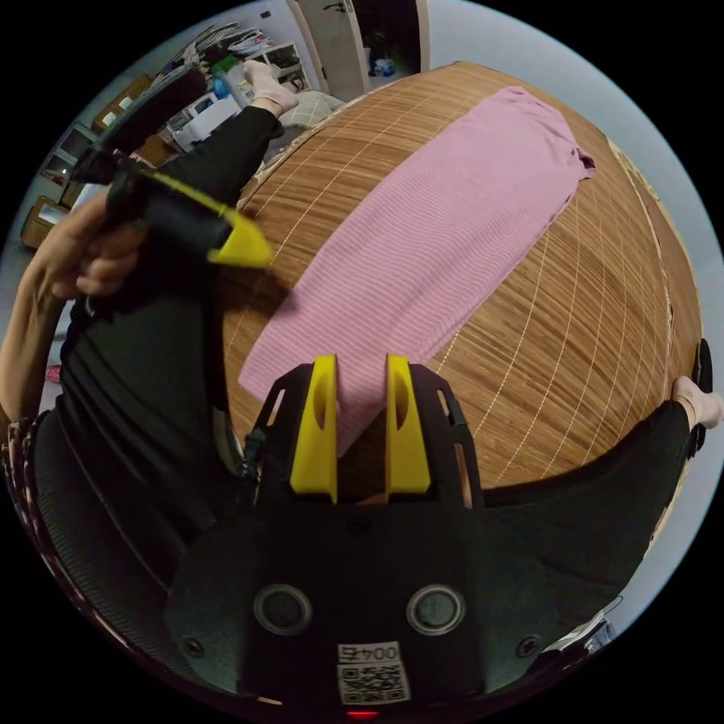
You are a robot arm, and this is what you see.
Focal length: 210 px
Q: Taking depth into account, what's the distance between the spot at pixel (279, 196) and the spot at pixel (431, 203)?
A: Around 22.6 cm
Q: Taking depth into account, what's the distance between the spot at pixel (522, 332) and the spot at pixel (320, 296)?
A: Around 24.3 cm
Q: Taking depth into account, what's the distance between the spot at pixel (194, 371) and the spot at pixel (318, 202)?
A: Around 27.7 cm
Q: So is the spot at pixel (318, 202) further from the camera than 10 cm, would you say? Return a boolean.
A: True
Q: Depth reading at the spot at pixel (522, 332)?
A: Around 20.8 cm
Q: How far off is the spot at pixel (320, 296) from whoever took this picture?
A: Around 23.0 cm
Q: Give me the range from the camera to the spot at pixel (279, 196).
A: Around 24.8 cm
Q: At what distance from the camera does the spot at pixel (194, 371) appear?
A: Around 21.0 cm
